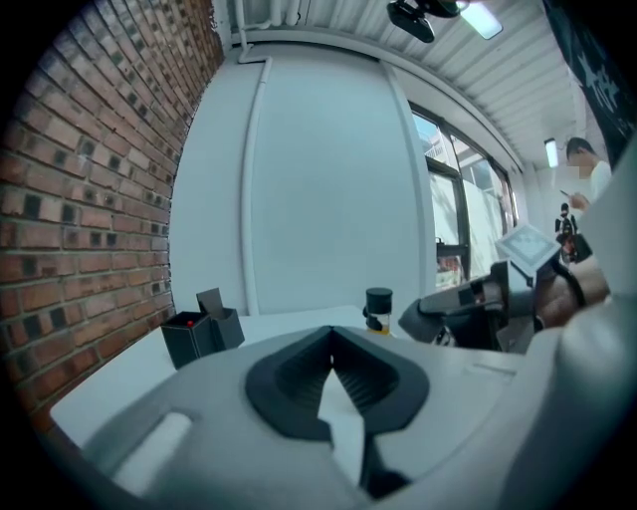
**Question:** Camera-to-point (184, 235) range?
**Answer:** 50.5 centimetres

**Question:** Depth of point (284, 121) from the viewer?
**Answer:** 58.6 centimetres

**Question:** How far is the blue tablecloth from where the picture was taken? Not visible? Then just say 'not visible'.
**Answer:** not visible

